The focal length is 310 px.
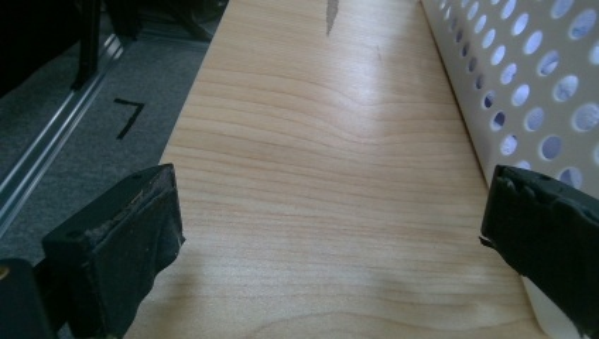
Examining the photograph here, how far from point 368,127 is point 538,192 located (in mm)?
93

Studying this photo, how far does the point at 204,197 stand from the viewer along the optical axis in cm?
12.0

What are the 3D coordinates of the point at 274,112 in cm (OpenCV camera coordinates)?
(-1.3, -2.9, 15.5)

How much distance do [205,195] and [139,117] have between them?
99.5cm

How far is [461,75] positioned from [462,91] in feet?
0.036

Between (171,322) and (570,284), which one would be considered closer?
(570,284)

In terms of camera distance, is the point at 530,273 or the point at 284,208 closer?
the point at 530,273

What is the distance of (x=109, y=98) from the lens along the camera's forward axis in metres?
1.006

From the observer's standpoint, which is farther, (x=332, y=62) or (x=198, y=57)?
(x=198, y=57)

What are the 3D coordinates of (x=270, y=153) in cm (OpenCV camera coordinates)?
(-1.3, -0.7, 13.9)

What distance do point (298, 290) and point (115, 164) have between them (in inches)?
36.34

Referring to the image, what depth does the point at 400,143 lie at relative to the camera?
0.156 meters

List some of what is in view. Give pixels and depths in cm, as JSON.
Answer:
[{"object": "basket wall", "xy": [537, 85], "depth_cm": 12.3}]

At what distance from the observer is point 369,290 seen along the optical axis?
0.109 metres

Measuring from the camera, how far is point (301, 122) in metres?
0.154

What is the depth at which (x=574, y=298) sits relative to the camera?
0.067 meters

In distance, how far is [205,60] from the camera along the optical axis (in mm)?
171

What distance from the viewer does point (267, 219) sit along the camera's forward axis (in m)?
0.119
